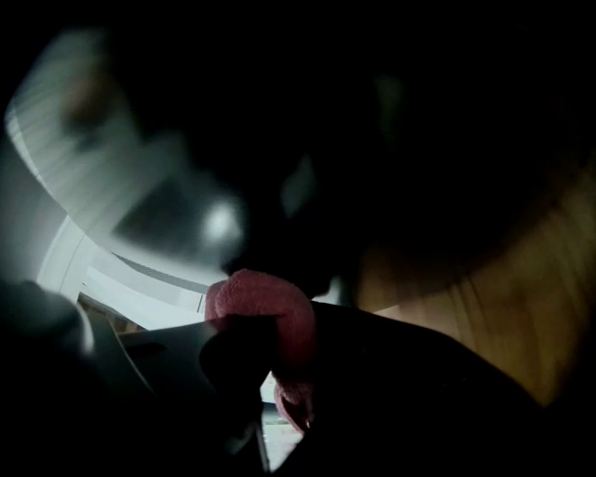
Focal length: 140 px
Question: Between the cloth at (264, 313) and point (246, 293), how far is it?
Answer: 19 millimeters

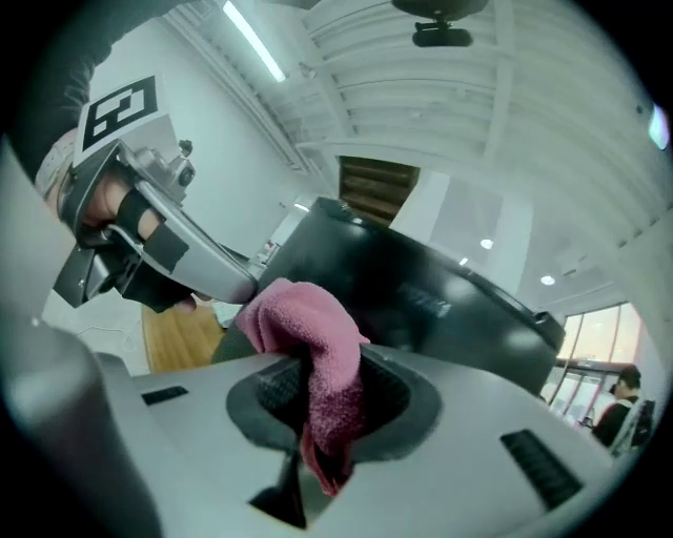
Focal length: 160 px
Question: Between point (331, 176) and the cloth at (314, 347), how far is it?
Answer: 3336 millimeters

